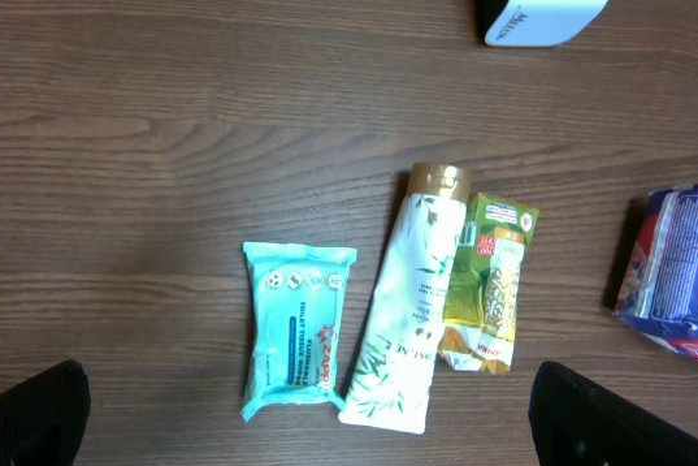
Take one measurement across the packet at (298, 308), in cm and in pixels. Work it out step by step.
Actual size: about 11.7 cm
Opposite edges: (298, 404), (299, 245)
Size in pixels = sqrt((299 - 298)^2 + (404 - 245)^2) = 159 px
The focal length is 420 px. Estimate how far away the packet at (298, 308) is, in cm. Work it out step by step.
Depth = focal length * actual size / size in pixels = 420 * 11.7 / 159 = 30.9 cm
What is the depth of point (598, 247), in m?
0.384
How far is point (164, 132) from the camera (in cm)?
33.6
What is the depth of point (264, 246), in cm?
32.4
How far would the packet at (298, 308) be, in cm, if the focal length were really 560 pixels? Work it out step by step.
Depth = focal length * actual size / size in pixels = 560 * 11.7 / 159 = 41.2 cm
